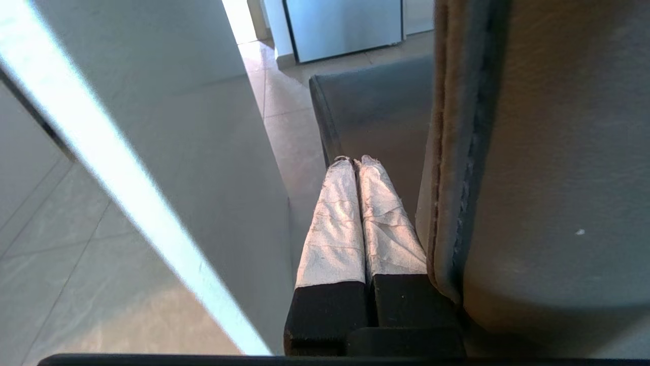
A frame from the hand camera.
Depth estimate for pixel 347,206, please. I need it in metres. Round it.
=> 0.1 m
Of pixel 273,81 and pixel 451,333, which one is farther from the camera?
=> pixel 273,81
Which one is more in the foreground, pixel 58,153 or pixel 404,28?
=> pixel 58,153
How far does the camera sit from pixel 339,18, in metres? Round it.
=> 1.8 m
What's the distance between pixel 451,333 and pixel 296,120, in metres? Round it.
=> 1.6 m
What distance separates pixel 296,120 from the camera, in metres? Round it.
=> 1.6 m
